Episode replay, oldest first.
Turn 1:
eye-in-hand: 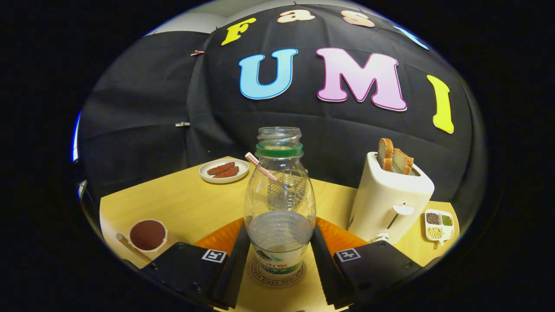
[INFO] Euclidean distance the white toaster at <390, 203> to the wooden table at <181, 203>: 0.470 m
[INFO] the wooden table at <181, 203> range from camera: 0.316 m
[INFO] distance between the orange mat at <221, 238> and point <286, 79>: 0.624 m
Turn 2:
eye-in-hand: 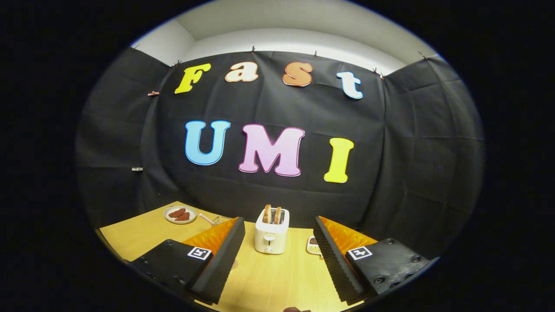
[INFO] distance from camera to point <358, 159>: 0.788 m
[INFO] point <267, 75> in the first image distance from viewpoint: 0.532 m
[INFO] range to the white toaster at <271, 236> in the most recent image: 0.426 m
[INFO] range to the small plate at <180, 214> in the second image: 0.603 m
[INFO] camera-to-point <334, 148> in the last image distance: 0.784 m
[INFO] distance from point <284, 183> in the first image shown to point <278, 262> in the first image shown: 0.091 m
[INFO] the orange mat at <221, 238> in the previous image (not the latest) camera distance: 0.093 m
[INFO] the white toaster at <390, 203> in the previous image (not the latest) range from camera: 0.141 m
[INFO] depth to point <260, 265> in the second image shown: 0.364 m
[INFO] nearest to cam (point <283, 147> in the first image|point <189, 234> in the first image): point <283, 147> in the first image
